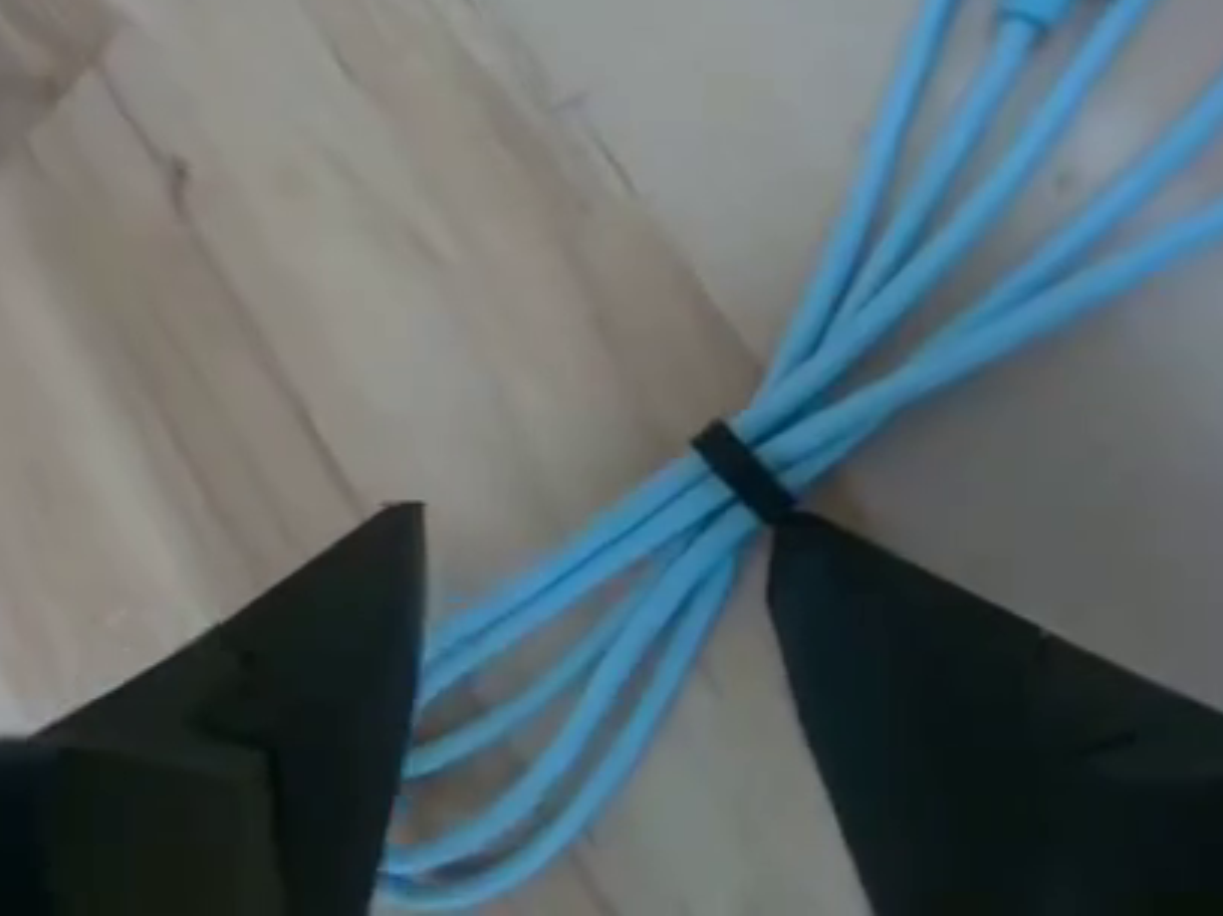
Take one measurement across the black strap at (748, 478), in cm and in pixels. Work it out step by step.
Actual span: about 1.2 cm
Edges: (706, 432), (786, 519)
Span in pixels = sqrt((786 - 706)^2 + (519 - 432)^2) = 118 px
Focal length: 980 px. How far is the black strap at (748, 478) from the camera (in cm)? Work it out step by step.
Distance = focal length * actual span / span in pixels = 980 * 1.2 / 118 = 10.0 cm
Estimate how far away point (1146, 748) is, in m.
0.058
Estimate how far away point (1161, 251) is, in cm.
8.4
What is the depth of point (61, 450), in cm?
14.4
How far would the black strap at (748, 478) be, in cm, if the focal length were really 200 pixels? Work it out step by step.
Distance = focal length * actual span / span in pixels = 200 * 1.2 / 118 = 2.0 cm
